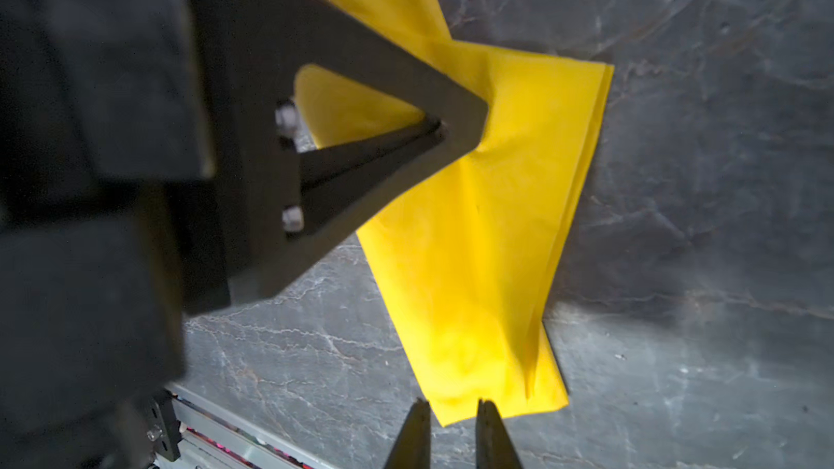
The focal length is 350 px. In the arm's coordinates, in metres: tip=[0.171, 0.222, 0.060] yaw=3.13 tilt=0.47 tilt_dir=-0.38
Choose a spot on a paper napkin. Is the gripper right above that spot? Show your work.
Paper napkin: pixel (476, 245)
Going straight down, the gripper lands at: (497, 333)
Offset right in the picture ≈ -0.009 m
Offset up in the picture ≈ 0.031 m
Picture right, in the arm's axes = (cos(yaw), sin(yaw)) = (cos(3.13), sin(3.13)) = (-1.000, 0.012)
Picture up, in the arm's axes = (-sin(yaw), cos(yaw)) = (-0.012, -1.000)
Move = offset right × picture right + offset up × picture up = -0.009 × (-1.000, 0.012) + 0.031 × (-0.012, -1.000) = (0.009, -0.031) m
New position = tip + move = (0.171, 0.222) + (0.009, -0.031) = (0.180, 0.191) m
Length of the move = √(0.009² + (-0.031)²) = 0.032 m
Lined up (within 0.02 m)? 0.032 ≥ 0.02, so no
